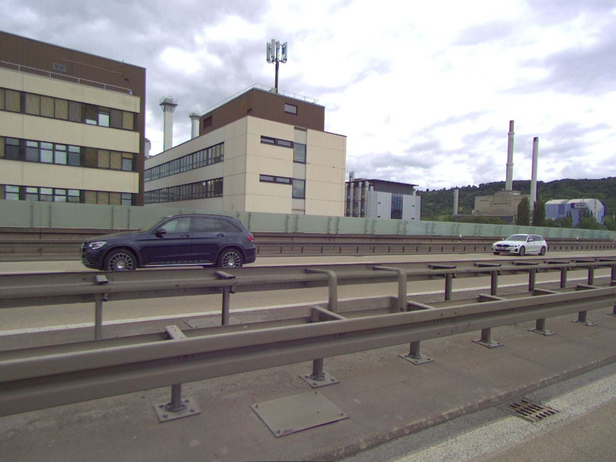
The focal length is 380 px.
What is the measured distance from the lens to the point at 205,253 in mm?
10270

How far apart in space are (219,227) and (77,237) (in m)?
6.93

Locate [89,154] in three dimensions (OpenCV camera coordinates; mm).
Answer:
(-22367, -7569, 37836)

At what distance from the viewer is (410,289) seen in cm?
796

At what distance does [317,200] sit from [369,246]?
2265 centimetres

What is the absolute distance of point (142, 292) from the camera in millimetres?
4168

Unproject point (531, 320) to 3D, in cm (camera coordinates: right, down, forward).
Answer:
(343, 133, 601)

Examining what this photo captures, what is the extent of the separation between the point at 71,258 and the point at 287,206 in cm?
3152

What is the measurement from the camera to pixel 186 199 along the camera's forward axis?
53.3m

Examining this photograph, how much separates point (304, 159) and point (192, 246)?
36618 mm

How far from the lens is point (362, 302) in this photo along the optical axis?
236 inches

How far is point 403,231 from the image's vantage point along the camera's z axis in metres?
26.7

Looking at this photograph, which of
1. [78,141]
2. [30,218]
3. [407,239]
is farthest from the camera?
[78,141]

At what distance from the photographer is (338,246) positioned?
22340 mm

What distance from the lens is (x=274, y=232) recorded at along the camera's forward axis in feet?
37.5

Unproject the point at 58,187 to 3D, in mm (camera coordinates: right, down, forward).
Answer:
(-24727, -4121, 36307)

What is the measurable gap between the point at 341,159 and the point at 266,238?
39.4 meters

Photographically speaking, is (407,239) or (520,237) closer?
(407,239)

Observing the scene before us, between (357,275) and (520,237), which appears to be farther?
(520,237)

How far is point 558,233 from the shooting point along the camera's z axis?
40756mm

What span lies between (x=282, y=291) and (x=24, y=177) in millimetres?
38134

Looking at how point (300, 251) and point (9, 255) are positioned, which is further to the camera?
point (300, 251)

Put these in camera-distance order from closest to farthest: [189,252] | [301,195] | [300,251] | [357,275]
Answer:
1. [357,275]
2. [189,252]
3. [300,251]
4. [301,195]
